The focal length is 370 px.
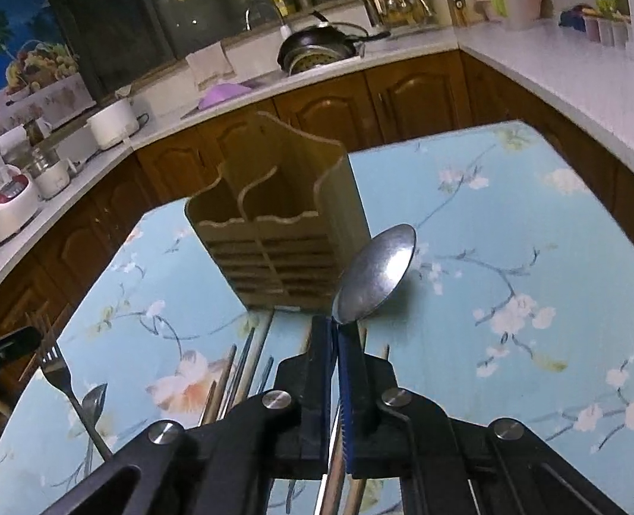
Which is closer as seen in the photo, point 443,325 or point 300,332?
point 443,325

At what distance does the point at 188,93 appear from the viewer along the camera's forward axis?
71.16 inches

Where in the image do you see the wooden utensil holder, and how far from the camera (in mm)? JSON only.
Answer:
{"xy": [280, 228], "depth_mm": 294}

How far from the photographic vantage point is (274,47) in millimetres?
1597

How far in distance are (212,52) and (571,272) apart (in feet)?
6.213

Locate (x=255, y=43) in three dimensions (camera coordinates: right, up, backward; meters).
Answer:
(-0.317, 1.064, -1.596)

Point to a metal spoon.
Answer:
(375, 276)

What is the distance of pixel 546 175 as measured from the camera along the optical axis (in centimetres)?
39.1

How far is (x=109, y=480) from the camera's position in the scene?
0.053 metres

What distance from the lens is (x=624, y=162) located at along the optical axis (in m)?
0.309

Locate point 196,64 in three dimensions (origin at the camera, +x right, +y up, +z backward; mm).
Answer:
(-647, 1009, -1673)

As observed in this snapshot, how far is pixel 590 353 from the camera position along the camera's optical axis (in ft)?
0.696

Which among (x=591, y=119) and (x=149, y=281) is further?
(x=149, y=281)

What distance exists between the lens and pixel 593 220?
307 millimetres

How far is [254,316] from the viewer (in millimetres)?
385

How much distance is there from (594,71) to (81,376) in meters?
0.991

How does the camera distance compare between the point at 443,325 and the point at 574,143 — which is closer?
the point at 443,325

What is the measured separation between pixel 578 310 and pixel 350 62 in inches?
46.27

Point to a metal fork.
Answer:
(53, 359)

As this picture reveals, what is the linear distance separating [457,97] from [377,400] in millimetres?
1329
